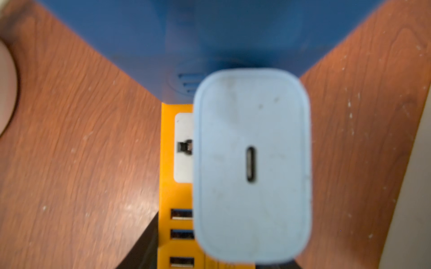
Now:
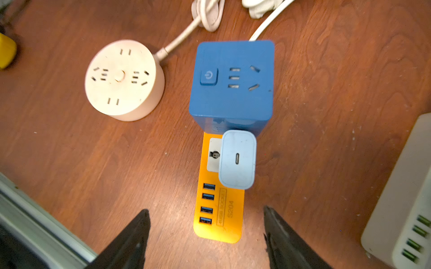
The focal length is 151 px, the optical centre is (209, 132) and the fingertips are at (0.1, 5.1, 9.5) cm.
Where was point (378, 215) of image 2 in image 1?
[400, 233]
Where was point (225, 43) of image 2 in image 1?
out of view
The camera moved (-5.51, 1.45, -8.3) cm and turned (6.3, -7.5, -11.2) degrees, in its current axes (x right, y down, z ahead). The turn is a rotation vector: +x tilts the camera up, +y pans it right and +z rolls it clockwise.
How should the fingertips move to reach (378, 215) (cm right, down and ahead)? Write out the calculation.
Match in image 1: (400, 233)
Lens distortion: small
Without the rotation = (400, 233) rotated by (-6.3, 7.5, 11.2) degrees = (456, 337)
Parallax in y = 337 − 215 = 122 px
Pixels from centre = 337 − 132 = 205 px
Depth = (focal length × move down − pixels from centre × move ahead) ÷ parallax = (151 × 1.45 − 205 × (-8.3)) ÷ 122 = (218.95 − (-1701.5)) ÷ 122 = 1920.45 ÷ 122 = 15.7 cm
Right of the camera ≈ 17.7 cm
Down from the camera ≈ 8.1 cm
Offset = (right, down, depth) − fingertips = (17.7, 8.1, 15.7) − (0.1, 5.1, 9.5) = (17.6, 3.0, 6.2) cm
Would closing now pinch that exact spot? no
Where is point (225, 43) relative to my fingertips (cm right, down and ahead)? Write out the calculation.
Match in image 1: out of view, so can't triangulate
Depth ≈ 11.9 cm
Right of the camera ≈ 1.3 cm
Down from the camera ≈ -6.6 cm
Offset = (right, down, depth) − fingertips = (1.3, -6.6, 11.9) − (0.1, 5.1, 9.5) = (1.2, -11.7, 2.4) cm
Would closing now pinch that exact spot? no
